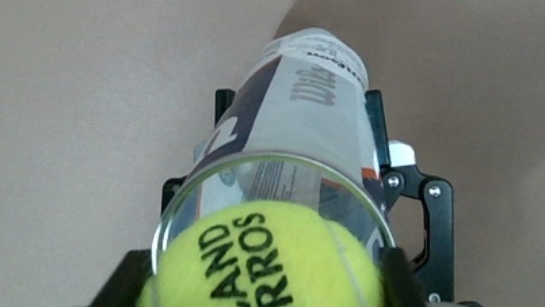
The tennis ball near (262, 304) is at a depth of twelve centimetres.
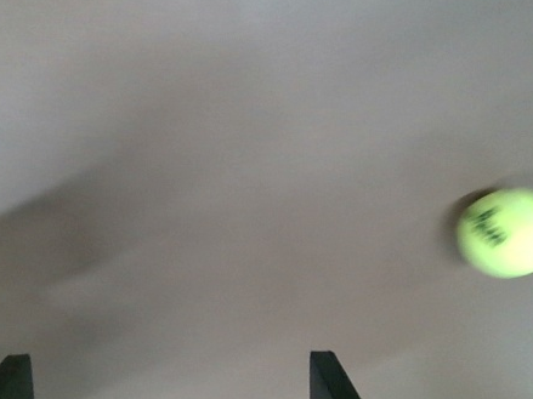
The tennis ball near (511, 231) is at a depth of thirty-five centimetres.
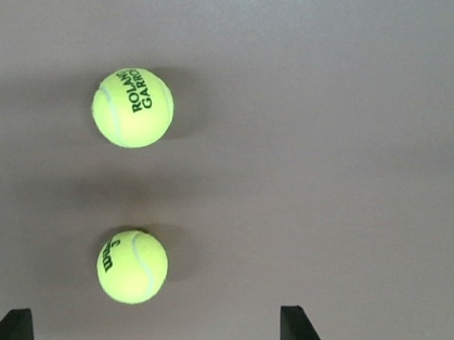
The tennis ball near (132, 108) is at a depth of thirty-three centimetres.
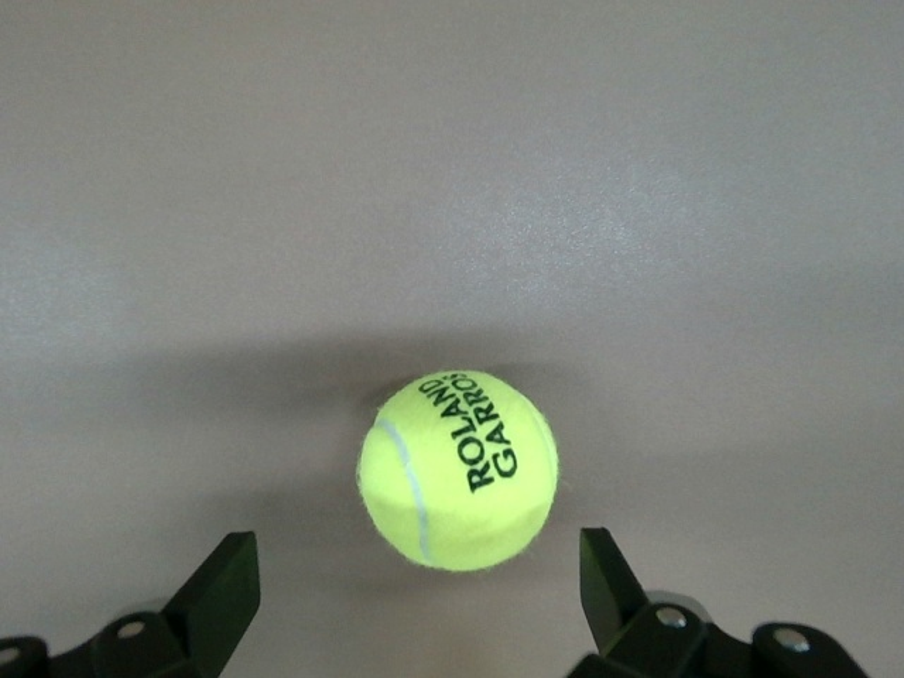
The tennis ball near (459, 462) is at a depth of sixteen centimetres.
